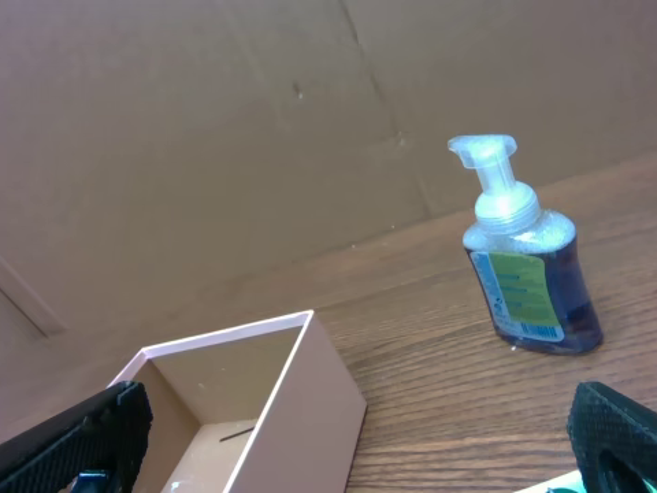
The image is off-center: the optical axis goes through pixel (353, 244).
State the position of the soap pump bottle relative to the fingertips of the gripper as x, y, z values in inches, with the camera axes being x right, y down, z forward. 4.4, -1.5, 8.0
